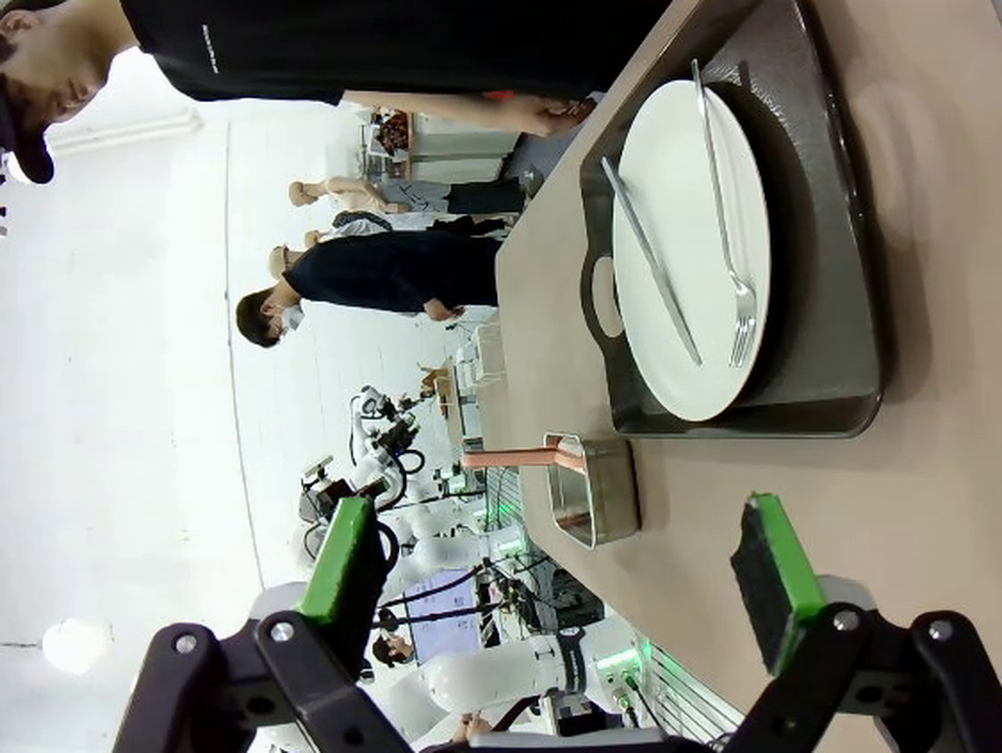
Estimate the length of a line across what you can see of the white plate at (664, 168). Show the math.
True span ≈ 25.4 cm
Edge pixels: (691, 82), (691, 420)
Apparent span = 420 − 82 = 338 px
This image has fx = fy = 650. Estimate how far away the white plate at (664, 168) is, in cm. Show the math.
Distance from the camera = focal length × true span ÷ apparent span = 650 × 25.4 ÷ 338 = 48.8 cm
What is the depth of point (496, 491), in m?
2.951
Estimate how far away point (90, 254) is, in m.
3.710
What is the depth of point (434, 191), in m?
4.353
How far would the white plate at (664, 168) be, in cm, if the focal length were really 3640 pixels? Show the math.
Distance from the camera = focal length × true span ÷ apparent span = 3640 × 25.4 ÷ 338 = 273.5 cm
